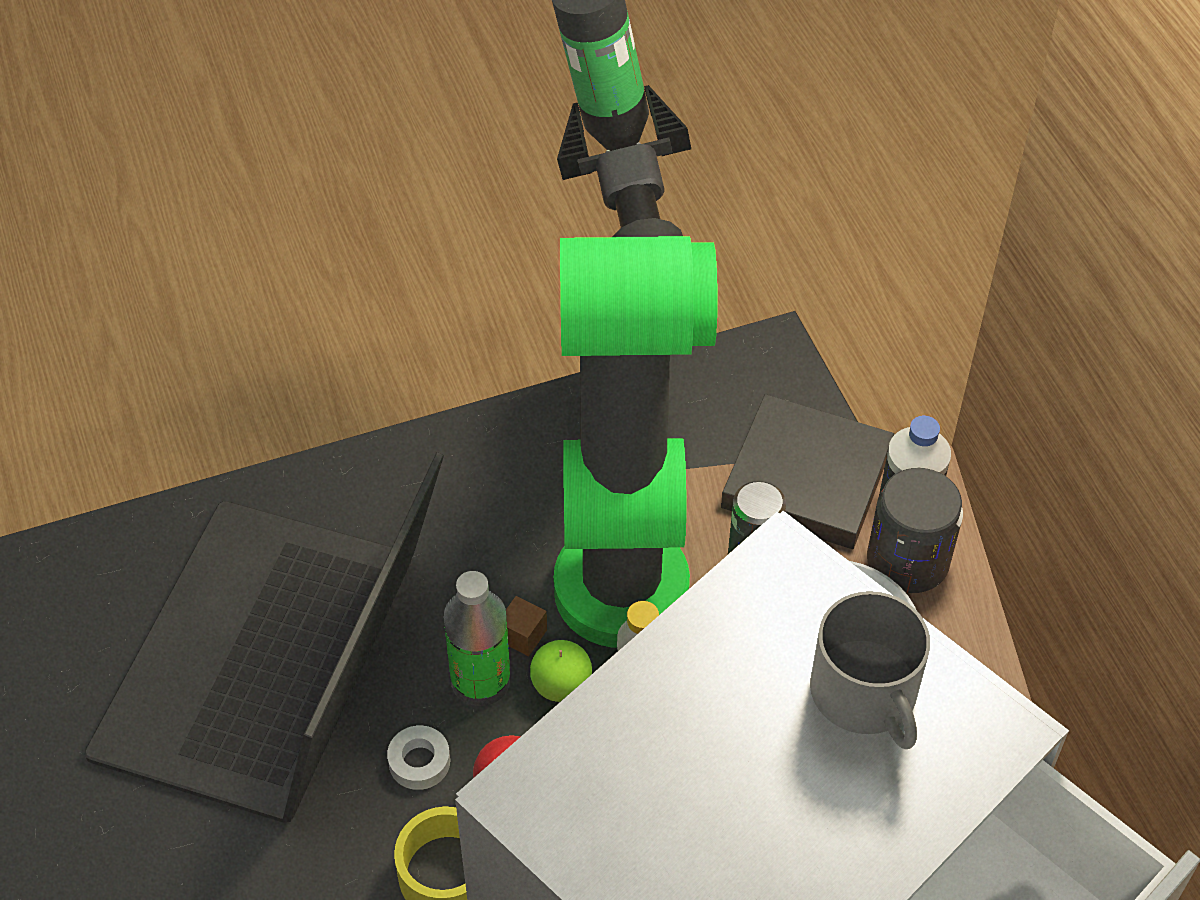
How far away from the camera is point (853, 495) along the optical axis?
2.091 m

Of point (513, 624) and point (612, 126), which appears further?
point (612, 126)

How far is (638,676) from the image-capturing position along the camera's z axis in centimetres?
161.8

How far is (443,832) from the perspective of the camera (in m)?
1.879

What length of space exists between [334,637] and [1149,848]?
842mm

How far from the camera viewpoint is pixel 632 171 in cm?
209.7

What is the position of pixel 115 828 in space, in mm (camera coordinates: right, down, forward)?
(-466, 364, 1891)

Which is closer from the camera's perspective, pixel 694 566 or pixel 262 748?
pixel 262 748

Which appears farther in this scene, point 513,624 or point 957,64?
point 957,64

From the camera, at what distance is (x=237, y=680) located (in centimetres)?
197.6

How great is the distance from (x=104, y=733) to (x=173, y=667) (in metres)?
0.095

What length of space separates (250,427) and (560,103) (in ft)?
2.933

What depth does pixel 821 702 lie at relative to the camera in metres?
1.587

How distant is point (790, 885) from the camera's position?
59.36 inches

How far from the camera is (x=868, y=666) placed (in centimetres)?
161.9

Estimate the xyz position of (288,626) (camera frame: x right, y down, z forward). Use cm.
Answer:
(-31.9, 18.1, 201.4)

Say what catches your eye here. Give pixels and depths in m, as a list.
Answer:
- laptop (255, 657): 1.990 m
- jar (915, 529): 1.964 m

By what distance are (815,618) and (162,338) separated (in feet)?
6.172
